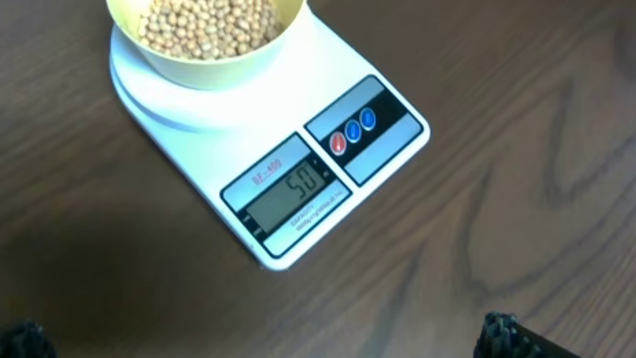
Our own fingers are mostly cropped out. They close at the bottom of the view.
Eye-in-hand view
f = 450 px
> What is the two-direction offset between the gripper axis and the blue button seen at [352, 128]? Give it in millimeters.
Right: 58 millimeters; down: 22 millimeters.
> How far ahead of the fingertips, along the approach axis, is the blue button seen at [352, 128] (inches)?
Approximately 8.5 inches.
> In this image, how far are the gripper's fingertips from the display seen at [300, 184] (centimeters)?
Approximately 19.2 centimeters.
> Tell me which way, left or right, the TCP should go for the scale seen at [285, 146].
Right.
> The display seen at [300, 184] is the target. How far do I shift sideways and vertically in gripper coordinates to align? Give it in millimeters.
Right: 22 millimeters; down: 49 millimeters.
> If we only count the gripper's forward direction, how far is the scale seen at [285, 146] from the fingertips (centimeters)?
Approximately 20.1 centimeters.
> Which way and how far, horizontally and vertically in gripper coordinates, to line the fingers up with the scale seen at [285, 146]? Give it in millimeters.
Right: 12 millimeters; down: 29 millimeters.
